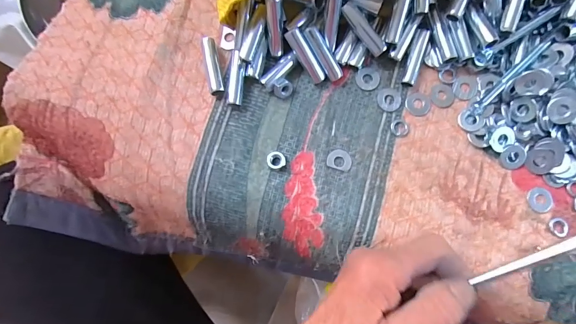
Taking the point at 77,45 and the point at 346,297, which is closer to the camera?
the point at 346,297

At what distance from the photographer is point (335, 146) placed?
251 mm

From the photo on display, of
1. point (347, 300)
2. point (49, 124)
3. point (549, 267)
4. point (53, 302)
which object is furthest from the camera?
point (53, 302)

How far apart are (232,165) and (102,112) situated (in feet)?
0.346

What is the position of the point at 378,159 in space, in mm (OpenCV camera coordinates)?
(68, -2, 248)

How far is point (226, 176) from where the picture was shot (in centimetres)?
24.6

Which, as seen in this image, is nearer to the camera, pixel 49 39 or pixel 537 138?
pixel 537 138

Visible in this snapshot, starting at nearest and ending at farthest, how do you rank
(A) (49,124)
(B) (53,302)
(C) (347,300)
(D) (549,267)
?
1. (C) (347,300)
2. (D) (549,267)
3. (A) (49,124)
4. (B) (53,302)

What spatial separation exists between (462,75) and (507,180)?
0.087 m

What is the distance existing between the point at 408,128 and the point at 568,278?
14.9 cm

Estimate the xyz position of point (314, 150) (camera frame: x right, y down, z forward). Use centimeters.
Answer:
(2.1, -0.9, 25.1)

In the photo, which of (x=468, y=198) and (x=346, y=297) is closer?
(x=346, y=297)

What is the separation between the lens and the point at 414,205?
0.775 feet

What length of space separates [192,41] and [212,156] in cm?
9.2

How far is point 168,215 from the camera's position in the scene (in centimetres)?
27.6

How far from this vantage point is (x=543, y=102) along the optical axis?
23.6 centimetres

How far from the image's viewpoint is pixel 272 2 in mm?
230

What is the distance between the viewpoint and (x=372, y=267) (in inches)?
7.40

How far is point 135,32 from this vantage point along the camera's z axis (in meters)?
0.264

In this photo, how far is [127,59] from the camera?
0.258 meters

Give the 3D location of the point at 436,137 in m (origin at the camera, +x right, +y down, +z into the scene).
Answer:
(0.114, -0.019, 0.251)

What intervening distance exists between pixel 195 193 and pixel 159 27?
0.427ft

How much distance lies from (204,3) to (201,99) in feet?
0.255
